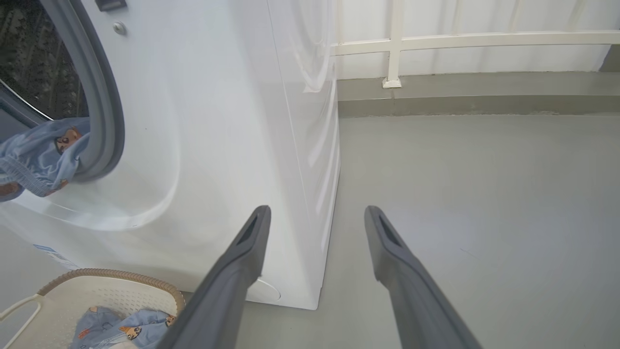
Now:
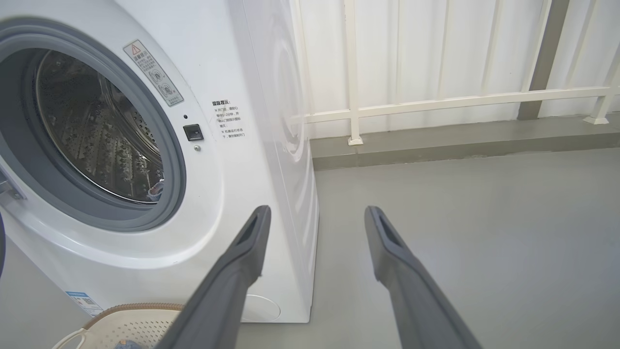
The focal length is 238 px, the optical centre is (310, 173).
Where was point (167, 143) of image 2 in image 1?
[68, 21]
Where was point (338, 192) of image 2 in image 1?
[364, 146]
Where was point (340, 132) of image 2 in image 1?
[373, 73]
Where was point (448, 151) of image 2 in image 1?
[510, 103]
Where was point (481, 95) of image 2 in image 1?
[567, 30]
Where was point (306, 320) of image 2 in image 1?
[313, 307]
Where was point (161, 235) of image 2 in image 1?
[111, 187]
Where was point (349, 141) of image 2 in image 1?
[384, 83]
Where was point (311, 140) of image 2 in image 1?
[337, 81]
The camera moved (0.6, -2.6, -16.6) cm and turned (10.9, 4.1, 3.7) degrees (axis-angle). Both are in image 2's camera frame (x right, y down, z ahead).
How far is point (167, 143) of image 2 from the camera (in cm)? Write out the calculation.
Same point in image 1: (68, 21)
Lens distortion: too large to triangulate
Depth ≈ 32.9 cm
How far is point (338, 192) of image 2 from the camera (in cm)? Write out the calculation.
Same point in image 1: (364, 146)
Lens distortion: small
With the camera's turn undone = (364, 146) rotated by (-10.9, -4.1, -3.7) degrees = (346, 189)
Disparity in x = 346 − 338 = 8 px, too small to triangulate
Depth ≈ 94.4 cm
